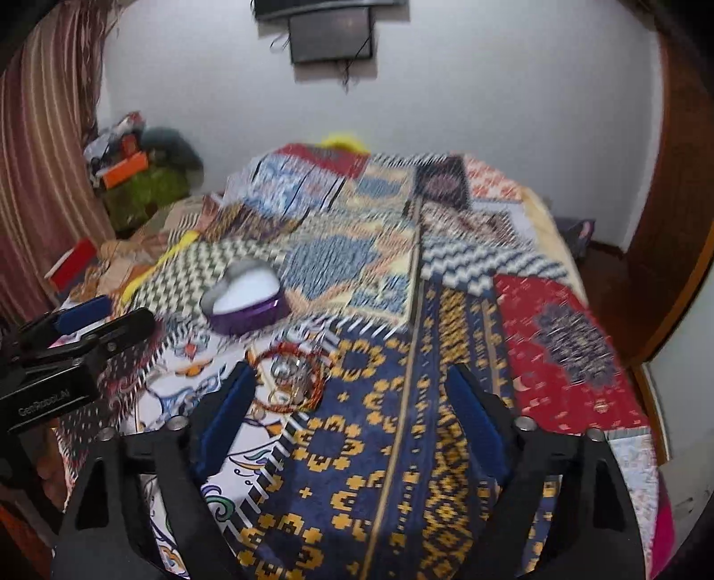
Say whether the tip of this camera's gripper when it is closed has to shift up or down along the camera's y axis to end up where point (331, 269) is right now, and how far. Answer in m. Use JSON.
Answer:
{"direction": "up", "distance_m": 0.067}

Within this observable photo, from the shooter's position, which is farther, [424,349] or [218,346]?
[218,346]

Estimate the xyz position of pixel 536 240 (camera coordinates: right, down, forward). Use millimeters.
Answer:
(368, -107, 440)

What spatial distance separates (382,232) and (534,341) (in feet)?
0.815

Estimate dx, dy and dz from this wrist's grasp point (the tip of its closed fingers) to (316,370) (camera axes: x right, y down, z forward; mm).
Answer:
(-24, 18, 66)

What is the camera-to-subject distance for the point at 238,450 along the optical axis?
13.9cm

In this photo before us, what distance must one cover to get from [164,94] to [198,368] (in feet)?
6.070

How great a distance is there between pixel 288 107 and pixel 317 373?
1.449 metres

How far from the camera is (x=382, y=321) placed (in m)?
0.230

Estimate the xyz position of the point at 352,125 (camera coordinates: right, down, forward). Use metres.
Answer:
(0.024, -0.858, 1.207)

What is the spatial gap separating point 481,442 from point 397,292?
0.613ft

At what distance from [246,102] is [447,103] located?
1.047m

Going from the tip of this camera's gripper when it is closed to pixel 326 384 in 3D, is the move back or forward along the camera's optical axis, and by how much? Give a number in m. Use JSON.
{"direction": "forward", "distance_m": 0.055}

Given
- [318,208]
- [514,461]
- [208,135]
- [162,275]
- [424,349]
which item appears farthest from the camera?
[208,135]

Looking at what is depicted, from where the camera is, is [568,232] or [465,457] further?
[568,232]

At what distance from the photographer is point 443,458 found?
0.415 feet

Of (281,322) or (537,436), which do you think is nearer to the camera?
(537,436)

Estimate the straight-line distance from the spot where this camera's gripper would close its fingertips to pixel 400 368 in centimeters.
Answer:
6.9

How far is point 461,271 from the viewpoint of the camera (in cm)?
28.3

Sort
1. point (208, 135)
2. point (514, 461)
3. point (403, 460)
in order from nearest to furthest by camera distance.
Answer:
point (514, 461) → point (403, 460) → point (208, 135)

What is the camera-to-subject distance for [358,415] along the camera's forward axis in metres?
0.161

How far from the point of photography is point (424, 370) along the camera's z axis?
0.598 ft

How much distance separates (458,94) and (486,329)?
132.5 centimetres

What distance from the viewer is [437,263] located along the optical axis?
28.5 centimetres

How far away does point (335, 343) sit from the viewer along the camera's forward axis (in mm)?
214

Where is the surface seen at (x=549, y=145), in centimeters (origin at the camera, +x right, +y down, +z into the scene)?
(108.8, -81.2, 102.6)

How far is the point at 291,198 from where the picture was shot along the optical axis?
1.839 feet
